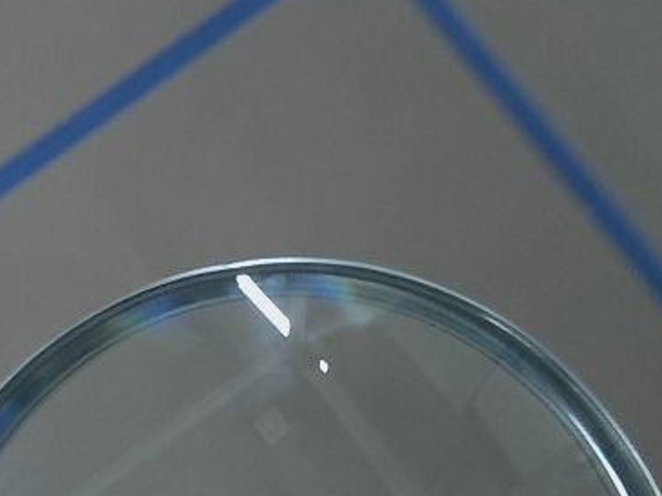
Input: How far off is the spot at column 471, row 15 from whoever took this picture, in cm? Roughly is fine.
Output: Roughly 31 cm from the viewpoint.
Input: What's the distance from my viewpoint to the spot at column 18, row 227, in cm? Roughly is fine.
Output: About 29 cm.
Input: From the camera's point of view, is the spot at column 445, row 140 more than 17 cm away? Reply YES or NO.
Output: YES
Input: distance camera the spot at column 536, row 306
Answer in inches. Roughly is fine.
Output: Close to 12 in.
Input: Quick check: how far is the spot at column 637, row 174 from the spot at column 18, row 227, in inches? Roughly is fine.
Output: Looks like 9 in.
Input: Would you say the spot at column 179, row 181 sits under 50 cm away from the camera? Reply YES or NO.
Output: YES
